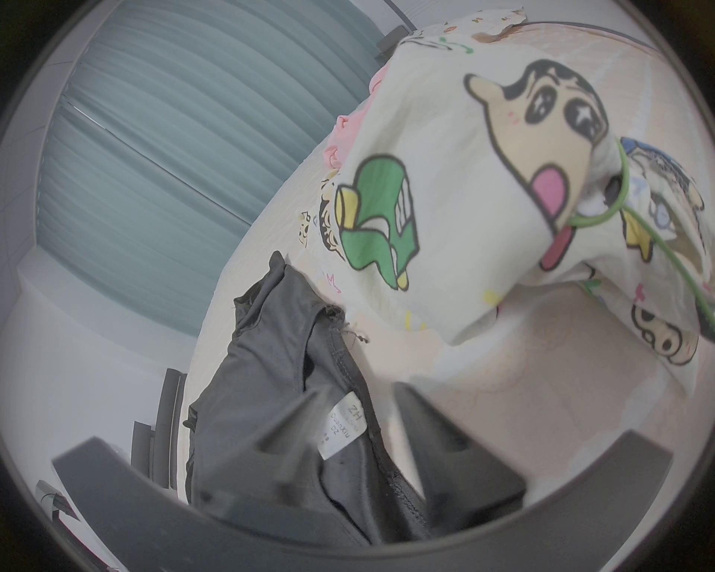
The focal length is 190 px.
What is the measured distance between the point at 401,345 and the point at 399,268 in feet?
0.210

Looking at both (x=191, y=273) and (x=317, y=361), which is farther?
(x=191, y=273)

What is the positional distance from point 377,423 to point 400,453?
21mm

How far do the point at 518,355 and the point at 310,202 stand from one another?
0.404m

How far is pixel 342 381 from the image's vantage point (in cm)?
11.9

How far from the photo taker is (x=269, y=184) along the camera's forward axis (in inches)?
47.48

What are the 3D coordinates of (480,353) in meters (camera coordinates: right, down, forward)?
(0.060, 0.033, 0.081)

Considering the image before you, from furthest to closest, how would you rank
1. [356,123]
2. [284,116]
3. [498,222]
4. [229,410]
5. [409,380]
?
[284,116]
[229,410]
[356,123]
[409,380]
[498,222]

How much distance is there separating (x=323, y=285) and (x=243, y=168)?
4.600 ft

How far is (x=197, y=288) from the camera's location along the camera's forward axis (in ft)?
4.966

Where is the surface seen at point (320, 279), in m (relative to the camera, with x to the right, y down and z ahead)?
(-0.040, -0.007, 0.206)

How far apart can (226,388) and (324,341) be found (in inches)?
9.91

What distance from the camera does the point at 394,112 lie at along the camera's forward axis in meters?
0.040

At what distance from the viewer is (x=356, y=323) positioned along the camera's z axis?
0.467 ft

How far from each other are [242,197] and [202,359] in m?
1.167

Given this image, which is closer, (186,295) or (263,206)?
(263,206)

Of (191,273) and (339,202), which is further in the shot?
(191,273)

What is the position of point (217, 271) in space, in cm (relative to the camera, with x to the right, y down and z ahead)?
(-124.5, -12.7, 148.7)

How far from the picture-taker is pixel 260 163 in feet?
3.592

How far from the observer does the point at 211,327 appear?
58.0cm

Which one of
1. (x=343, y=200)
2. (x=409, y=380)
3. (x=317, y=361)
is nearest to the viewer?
(x=343, y=200)

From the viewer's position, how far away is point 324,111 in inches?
39.21

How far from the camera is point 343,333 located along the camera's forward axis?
0.148m
